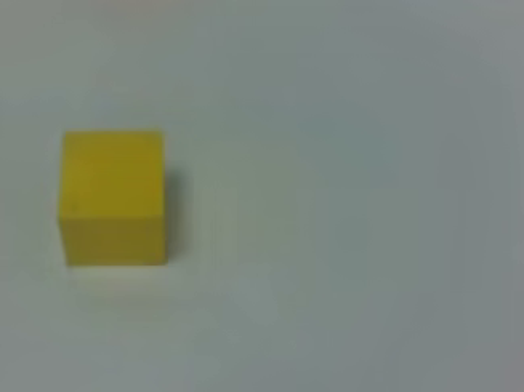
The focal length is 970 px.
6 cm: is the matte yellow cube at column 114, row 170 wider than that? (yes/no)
no
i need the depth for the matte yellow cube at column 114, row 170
It's 360 mm away.
